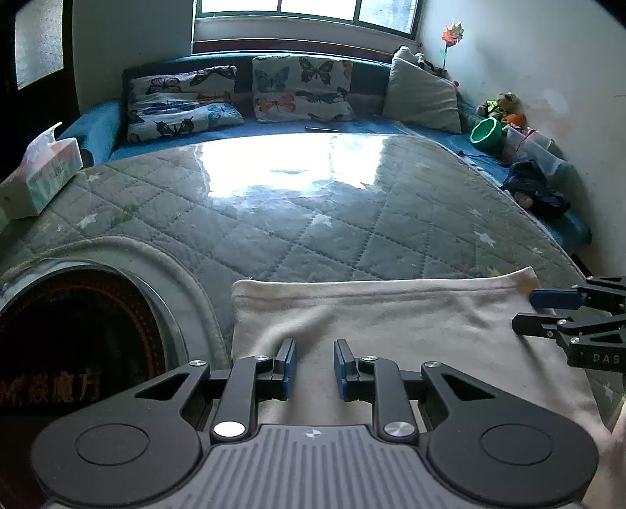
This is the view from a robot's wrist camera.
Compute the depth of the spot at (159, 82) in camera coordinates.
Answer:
I'd say 1.114m.
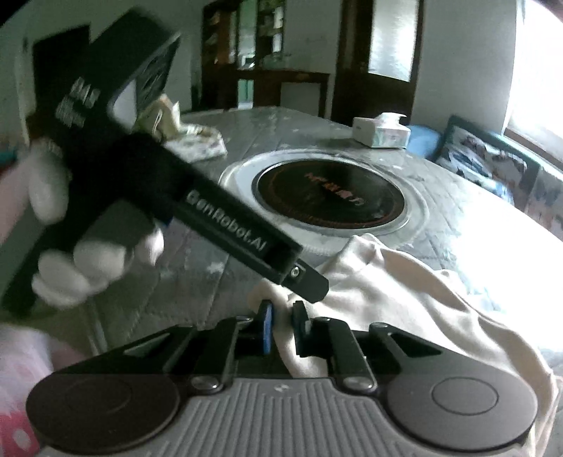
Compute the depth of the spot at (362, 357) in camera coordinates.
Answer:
I'd say 0.066m.
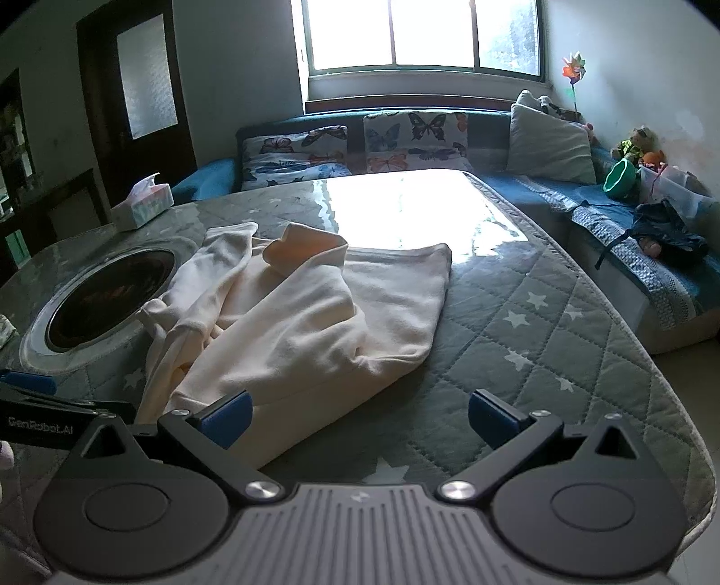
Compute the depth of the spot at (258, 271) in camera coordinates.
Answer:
I'd say 0.349m.
